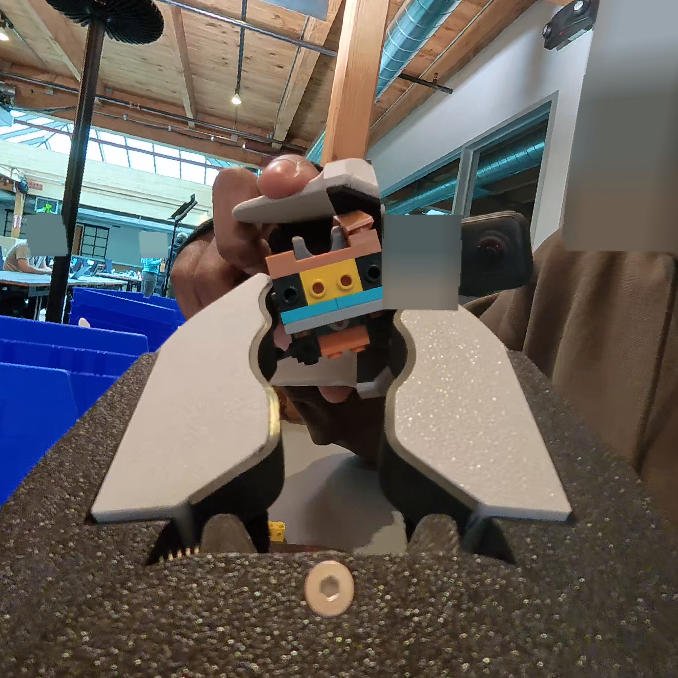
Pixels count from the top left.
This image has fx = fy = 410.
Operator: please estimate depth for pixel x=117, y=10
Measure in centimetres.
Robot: 133 cm
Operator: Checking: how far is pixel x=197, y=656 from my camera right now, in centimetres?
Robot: 5 cm
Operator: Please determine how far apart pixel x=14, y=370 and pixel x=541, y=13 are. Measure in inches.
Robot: 136 in
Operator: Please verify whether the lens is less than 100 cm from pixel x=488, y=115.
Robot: Nope
